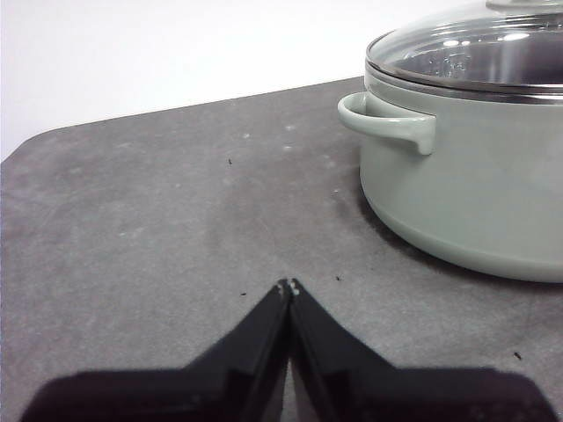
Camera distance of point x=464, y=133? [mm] 228 mm.
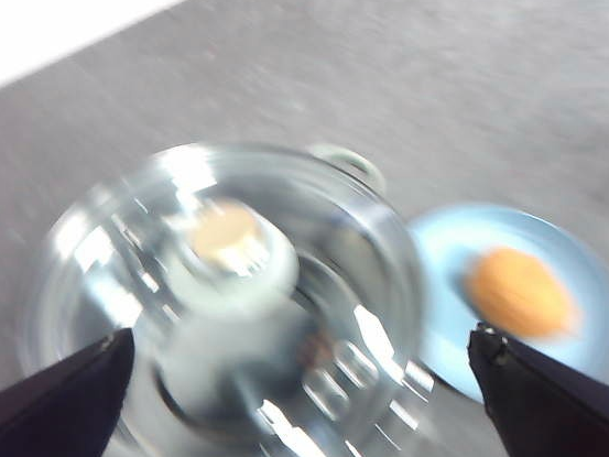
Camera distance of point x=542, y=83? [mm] 638 mm.
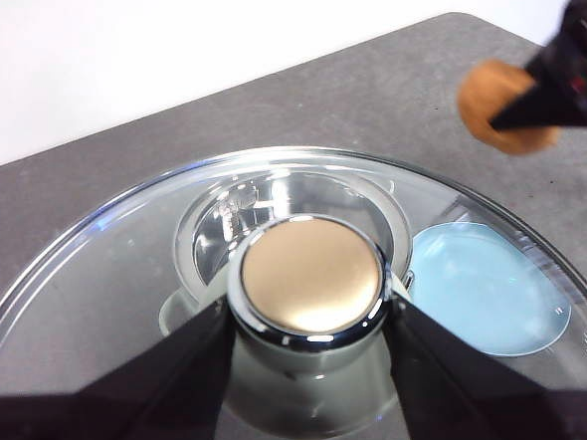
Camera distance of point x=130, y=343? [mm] 519 mm.
